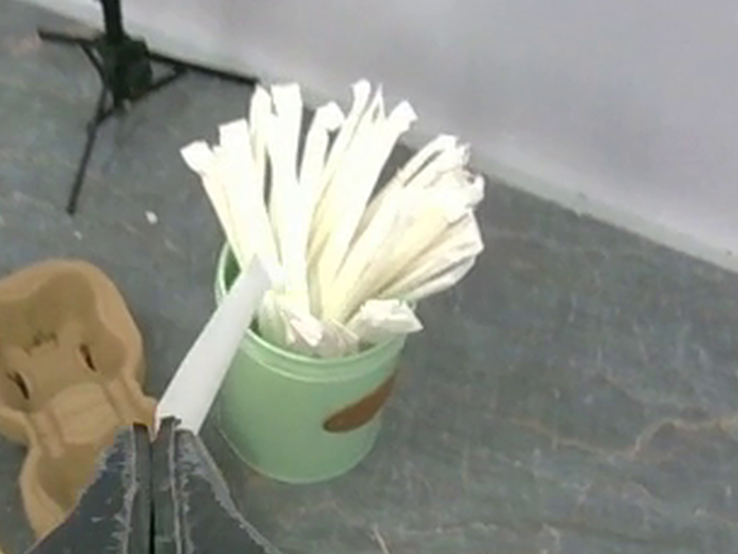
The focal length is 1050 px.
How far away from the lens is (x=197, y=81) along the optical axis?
83.5 centimetres

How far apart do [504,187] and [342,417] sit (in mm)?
287

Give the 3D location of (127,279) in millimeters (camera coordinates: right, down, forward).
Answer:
(-171, 1, 724)

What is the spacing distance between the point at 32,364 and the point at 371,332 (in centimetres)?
26.3

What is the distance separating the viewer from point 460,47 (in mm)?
771

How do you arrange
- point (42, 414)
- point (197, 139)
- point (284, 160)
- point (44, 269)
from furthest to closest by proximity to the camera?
point (197, 139) → point (44, 269) → point (42, 414) → point (284, 160)

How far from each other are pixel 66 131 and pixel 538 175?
358 mm

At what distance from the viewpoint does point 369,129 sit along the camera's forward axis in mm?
536

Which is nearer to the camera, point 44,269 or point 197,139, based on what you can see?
point 44,269

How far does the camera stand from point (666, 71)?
28.50 inches

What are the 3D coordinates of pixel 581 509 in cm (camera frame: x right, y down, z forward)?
(12.7, 14.4, 67.4)

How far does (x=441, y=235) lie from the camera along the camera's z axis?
519 mm

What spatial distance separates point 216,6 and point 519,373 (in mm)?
371

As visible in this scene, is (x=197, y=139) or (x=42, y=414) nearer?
(x=42, y=414)

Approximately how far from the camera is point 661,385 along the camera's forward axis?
730 mm

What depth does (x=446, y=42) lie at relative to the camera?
0.773 m

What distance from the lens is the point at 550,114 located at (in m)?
0.785

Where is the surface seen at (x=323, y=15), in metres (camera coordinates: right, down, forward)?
(-0.038, -0.194, 0.798)

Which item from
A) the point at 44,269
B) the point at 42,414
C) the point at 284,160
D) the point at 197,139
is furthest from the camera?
the point at 197,139

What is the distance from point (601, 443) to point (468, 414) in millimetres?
84

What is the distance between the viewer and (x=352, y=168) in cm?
54.0

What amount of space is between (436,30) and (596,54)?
0.110 m
